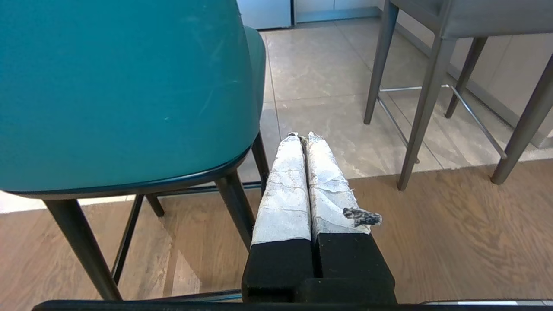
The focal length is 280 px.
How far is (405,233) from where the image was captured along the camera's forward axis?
3.007 ft

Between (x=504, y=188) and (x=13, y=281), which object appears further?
(x=504, y=188)

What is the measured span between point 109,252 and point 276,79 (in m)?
1.27

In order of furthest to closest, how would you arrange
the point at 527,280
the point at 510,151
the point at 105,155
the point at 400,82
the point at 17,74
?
the point at 400,82 > the point at 510,151 > the point at 527,280 > the point at 105,155 > the point at 17,74

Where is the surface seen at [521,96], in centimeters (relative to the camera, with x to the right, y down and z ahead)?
(100.7, -25.5, 114.7)

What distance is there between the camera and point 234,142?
0.35m

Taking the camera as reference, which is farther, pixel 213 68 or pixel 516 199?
pixel 516 199

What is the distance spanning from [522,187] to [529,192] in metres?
0.03

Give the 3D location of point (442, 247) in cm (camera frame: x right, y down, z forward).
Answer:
(51.6, 27.8, 87.4)

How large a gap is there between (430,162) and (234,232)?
32.61 inches

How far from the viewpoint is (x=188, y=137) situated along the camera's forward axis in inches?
11.93

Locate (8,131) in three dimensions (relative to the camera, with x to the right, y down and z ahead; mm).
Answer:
(-253, -26, 261)

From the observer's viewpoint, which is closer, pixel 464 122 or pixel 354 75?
pixel 464 122

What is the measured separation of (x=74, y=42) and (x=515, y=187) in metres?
1.33

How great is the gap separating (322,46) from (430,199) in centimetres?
147.1

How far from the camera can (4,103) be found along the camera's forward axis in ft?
0.78

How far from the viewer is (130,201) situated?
1.07 m

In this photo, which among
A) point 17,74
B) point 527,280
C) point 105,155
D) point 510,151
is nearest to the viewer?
point 17,74

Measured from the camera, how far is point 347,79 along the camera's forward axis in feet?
5.57

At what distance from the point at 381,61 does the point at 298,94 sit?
0.55 m

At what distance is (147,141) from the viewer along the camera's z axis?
0.963 feet

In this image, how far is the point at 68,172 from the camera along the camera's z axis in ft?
1.03

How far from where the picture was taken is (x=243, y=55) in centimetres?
28.6
